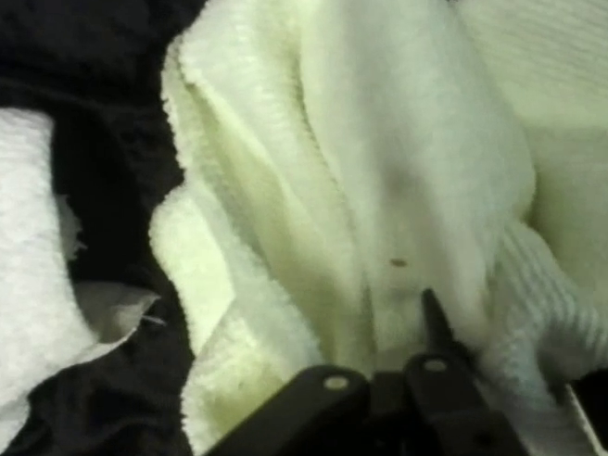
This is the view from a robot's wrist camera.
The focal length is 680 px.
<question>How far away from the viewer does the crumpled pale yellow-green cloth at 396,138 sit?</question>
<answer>Approx. 13.8 cm.</answer>
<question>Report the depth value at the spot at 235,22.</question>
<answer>Approx. 14.6 cm.</answer>
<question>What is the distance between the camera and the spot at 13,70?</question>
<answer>Approx. 19.9 cm.</answer>
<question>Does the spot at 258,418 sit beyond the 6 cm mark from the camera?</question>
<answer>Yes.</answer>
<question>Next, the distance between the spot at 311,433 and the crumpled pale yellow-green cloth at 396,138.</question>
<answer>Approx. 6.2 cm.</answer>
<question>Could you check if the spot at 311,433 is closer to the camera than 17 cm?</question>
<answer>Yes.</answer>
